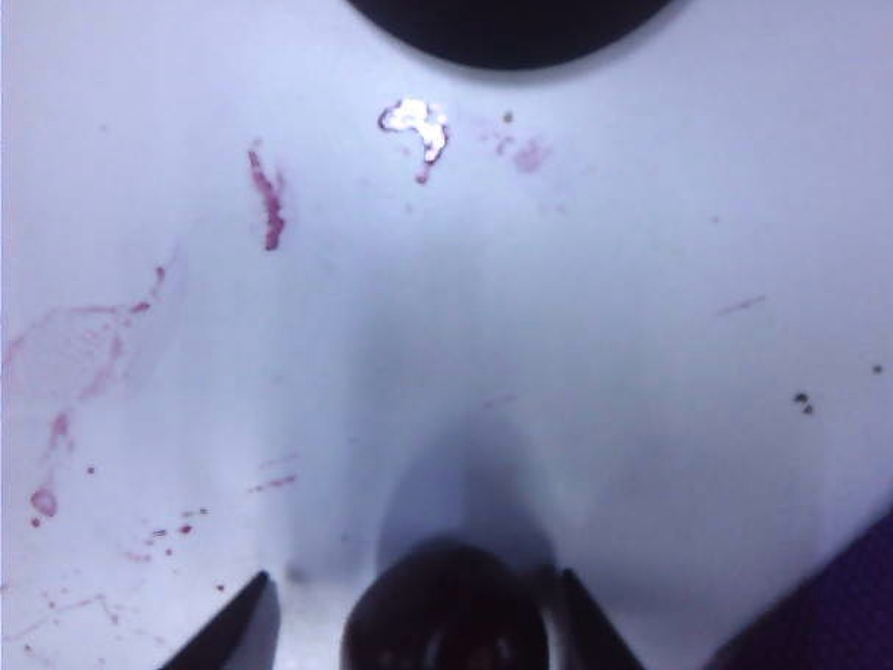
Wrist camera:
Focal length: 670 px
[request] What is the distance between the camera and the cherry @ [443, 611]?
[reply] Around 3.5 in
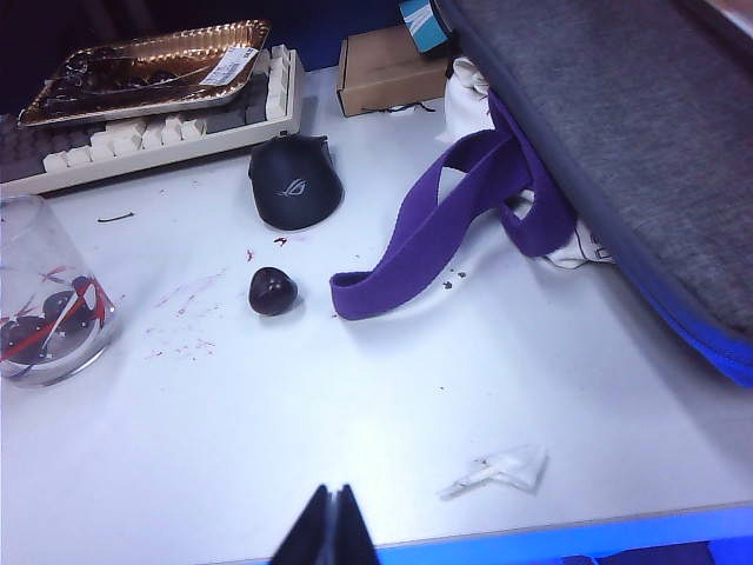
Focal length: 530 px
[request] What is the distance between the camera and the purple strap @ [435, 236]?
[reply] Around 11.6 in
